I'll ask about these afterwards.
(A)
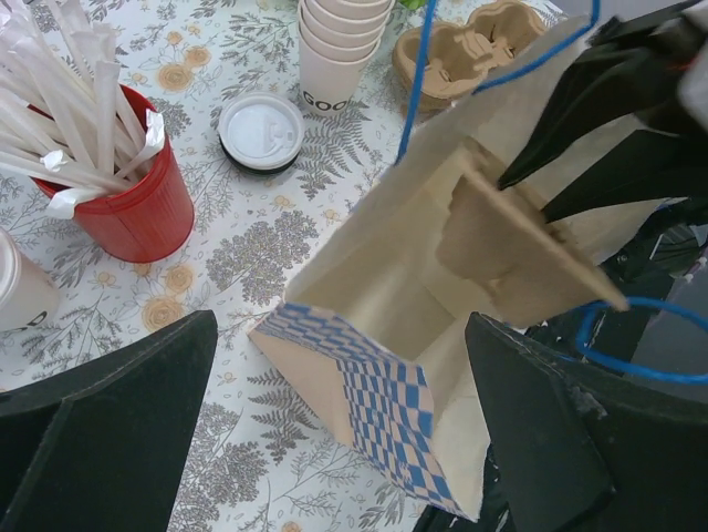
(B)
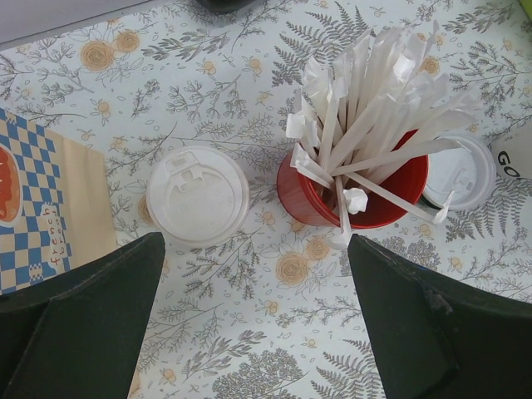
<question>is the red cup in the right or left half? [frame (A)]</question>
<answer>Left.</answer>
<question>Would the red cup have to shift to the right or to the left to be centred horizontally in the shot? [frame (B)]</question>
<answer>Left.</answer>
